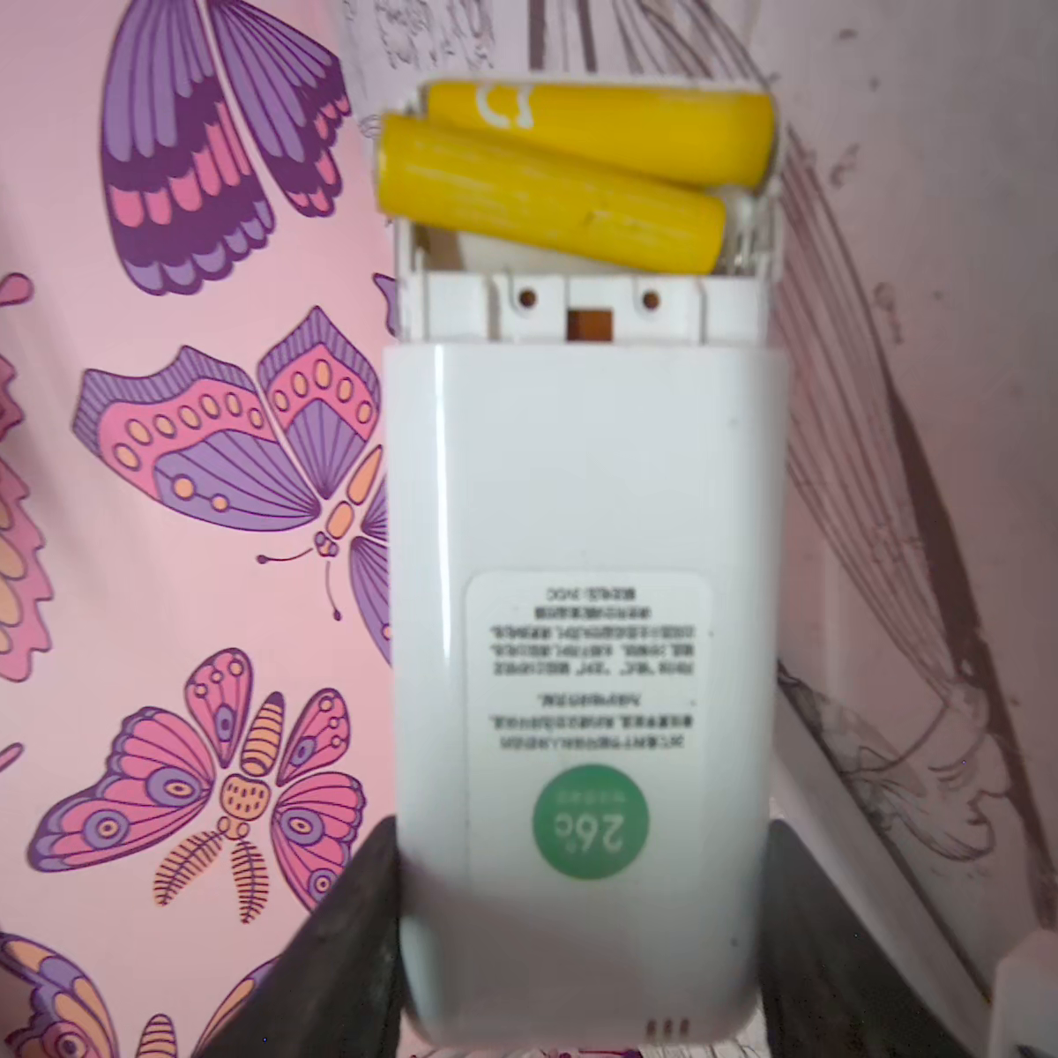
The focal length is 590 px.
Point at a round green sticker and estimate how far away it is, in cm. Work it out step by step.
Location: (590, 825)
Edge pixels: (539, 848), (641, 798)
Size in pixels = √((641 - 539)² + (848 - 798)²) = 114 px
True size ≈ 1.5 cm
Depth = focal length · true size / size in pixels = 590 · 1.5 / 114 = 7.8 cm
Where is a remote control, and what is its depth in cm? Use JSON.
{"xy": [572, 512], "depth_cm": 7.6}
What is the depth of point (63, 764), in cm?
38.8
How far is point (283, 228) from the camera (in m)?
0.389
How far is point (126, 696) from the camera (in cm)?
39.7
